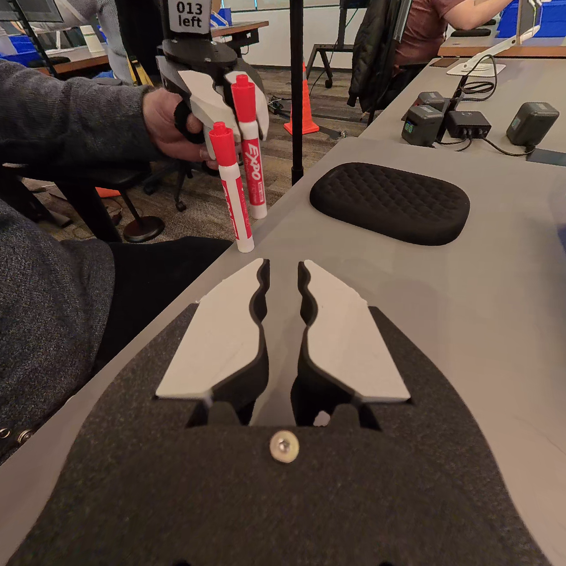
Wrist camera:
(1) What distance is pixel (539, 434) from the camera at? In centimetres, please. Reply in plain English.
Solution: The z-distance from the camera to pixel (539, 434) is 14.5 centimetres.
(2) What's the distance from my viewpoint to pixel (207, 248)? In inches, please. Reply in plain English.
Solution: In this image, the depth of pixel (207, 248) is roughly 13.5 inches.
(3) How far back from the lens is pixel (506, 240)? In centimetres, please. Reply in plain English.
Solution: Pixel (506, 240) lies at roughly 25.5 centimetres from the camera.
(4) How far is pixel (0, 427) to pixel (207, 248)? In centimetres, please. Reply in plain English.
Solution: Between pixel (0, 427) and pixel (207, 248), the distance is 25.0 centimetres.
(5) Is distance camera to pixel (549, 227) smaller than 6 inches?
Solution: no
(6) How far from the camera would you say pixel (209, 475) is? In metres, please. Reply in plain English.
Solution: In camera coordinates, pixel (209, 475) has a depth of 0.045 metres.
